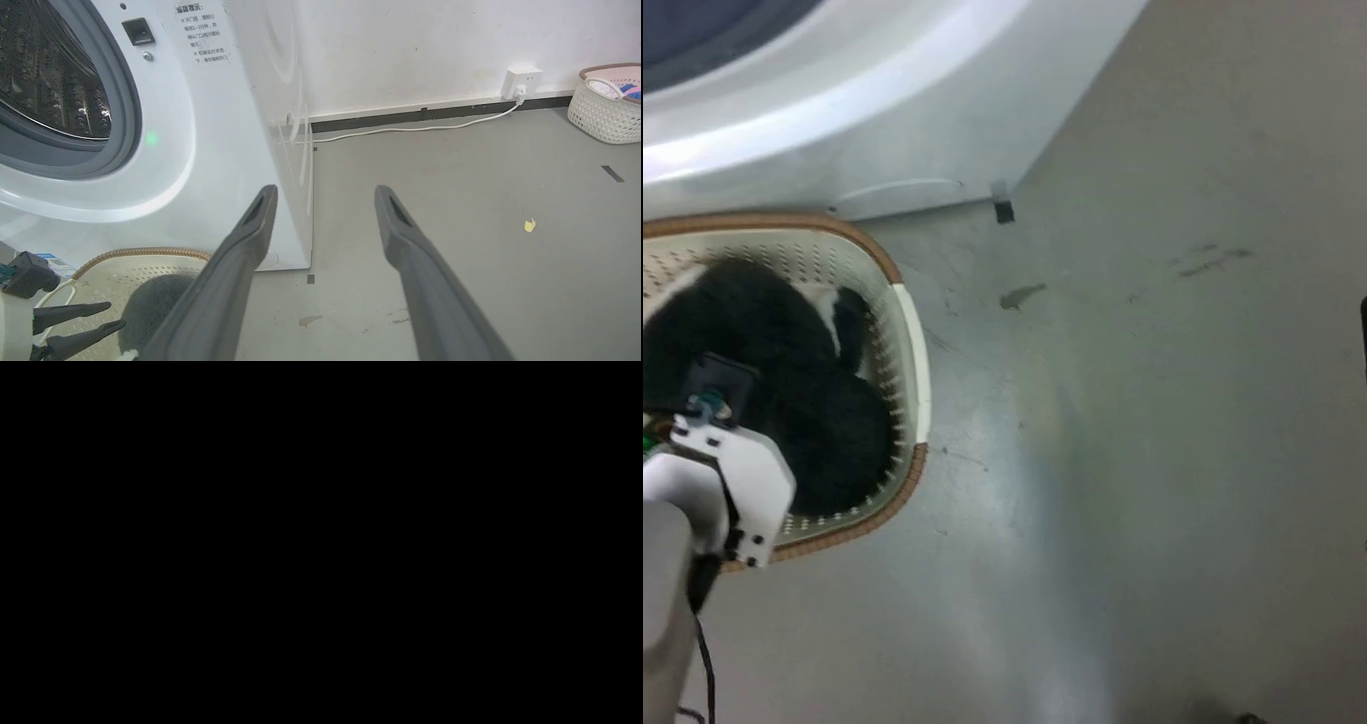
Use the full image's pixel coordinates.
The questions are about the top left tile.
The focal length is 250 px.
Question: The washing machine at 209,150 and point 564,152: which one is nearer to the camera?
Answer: the washing machine at 209,150

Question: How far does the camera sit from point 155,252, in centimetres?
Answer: about 43.6 centimetres

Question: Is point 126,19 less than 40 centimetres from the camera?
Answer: yep

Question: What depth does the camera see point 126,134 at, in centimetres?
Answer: about 29.7 centimetres

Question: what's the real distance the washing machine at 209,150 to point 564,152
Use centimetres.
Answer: about 91.7 centimetres

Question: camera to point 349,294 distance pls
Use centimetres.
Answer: about 48.9 centimetres

